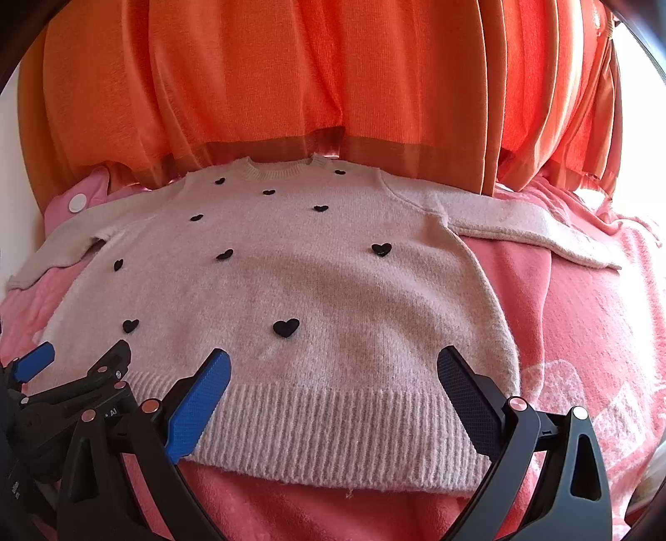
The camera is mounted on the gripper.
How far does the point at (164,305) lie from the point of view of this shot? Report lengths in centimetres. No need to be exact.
approx. 22 centimeters

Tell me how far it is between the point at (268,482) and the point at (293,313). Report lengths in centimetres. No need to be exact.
approx. 14 centimeters

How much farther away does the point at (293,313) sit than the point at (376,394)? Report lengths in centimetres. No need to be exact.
approx. 5 centimeters

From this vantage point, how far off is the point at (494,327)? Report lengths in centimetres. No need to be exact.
approx. 21 centimeters

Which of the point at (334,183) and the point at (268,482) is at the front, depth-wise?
the point at (268,482)

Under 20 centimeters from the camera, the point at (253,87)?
no

